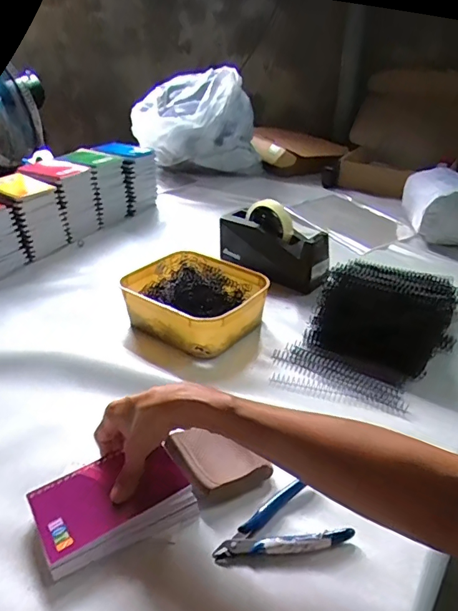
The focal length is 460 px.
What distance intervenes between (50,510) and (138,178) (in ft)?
2.761

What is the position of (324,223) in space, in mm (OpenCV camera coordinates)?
(224, -192, 1068)

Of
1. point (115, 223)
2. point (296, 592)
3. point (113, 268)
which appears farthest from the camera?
point (115, 223)

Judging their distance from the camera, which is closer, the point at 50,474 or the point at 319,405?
the point at 50,474

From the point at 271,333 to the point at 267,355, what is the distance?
40 millimetres

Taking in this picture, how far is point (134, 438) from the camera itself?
0.410m

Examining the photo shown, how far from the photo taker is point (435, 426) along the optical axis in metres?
0.521

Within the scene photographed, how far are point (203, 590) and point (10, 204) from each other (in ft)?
2.398

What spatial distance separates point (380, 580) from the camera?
1.213 ft

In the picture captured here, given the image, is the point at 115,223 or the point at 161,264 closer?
the point at 161,264

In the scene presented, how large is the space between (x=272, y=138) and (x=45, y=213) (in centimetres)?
79.6

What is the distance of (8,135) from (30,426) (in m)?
2.336

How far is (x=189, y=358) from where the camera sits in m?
0.629

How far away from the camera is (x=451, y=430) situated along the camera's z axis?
51.6cm

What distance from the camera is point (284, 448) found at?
14.08 inches

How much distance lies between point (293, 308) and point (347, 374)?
17.6 centimetres

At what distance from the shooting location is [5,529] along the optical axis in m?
0.414

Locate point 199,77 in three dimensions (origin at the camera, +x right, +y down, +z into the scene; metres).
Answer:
(-0.087, -0.671, 1.340)

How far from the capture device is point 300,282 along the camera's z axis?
2.540ft

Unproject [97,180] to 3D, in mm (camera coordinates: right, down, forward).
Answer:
(-287, -272, 995)

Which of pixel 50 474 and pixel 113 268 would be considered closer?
pixel 50 474

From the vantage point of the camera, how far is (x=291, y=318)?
70.6cm

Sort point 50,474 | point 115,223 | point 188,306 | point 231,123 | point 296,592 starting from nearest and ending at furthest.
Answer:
point 296,592, point 50,474, point 188,306, point 115,223, point 231,123
